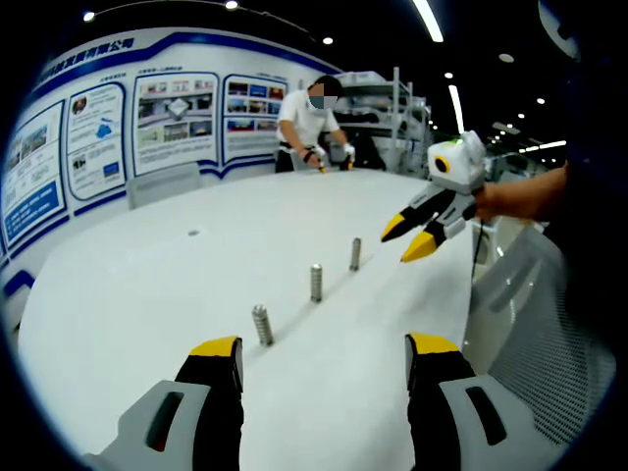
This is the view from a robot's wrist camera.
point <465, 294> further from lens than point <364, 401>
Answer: Yes.
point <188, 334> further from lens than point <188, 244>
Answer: No.
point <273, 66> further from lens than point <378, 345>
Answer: Yes.
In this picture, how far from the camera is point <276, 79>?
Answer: About 211.8 cm.
